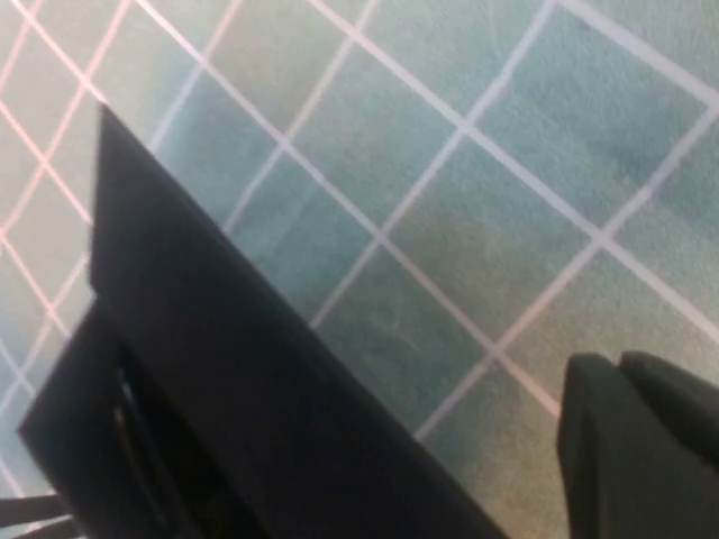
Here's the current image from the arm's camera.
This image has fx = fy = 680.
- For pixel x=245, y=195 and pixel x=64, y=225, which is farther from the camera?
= pixel x=64, y=225
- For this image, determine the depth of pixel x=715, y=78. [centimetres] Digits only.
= 16.4
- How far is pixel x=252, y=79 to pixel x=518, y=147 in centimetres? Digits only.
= 9.7
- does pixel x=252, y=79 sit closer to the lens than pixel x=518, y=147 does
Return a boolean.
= false
